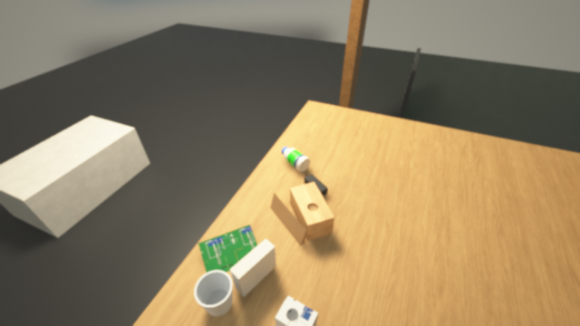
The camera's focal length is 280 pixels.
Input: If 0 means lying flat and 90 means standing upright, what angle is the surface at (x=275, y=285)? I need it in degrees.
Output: 0
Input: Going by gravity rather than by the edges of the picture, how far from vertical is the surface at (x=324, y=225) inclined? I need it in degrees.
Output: 0
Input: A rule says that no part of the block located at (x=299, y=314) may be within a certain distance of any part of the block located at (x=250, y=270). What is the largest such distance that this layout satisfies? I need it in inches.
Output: 3.5
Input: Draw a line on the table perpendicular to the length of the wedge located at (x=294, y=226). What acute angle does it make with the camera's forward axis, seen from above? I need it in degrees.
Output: 57
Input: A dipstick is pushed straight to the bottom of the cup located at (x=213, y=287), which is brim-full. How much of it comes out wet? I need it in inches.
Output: 2.5
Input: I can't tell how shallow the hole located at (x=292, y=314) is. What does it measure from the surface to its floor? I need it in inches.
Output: 0.7
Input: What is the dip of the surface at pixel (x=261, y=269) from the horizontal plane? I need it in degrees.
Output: 90
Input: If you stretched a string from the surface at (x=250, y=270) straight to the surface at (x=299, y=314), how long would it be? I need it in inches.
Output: 5.3
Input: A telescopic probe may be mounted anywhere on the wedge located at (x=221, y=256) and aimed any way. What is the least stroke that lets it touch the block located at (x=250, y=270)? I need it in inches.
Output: 0.5
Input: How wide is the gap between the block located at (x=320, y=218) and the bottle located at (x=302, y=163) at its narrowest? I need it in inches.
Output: 4.6
